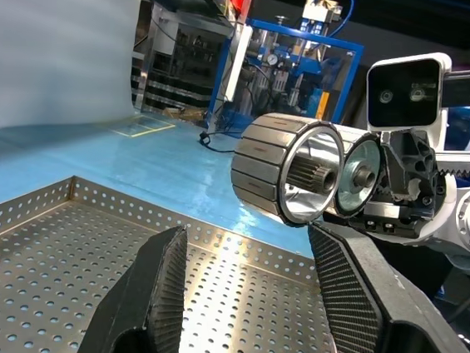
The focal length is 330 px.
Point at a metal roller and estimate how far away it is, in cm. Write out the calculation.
Position in the image: (287, 164)
Opposite edges: (272, 217), (301, 117)
Size in the image = √((301 - 272)² + (217 - 117)²) = 104 px
True size ≈ 4.8 cm
Depth = focal length · true size / size in the image = 330 · 4.8 / 104 = 15.2 cm
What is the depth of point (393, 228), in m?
0.22
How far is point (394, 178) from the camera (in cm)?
19.5
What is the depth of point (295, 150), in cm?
14.1
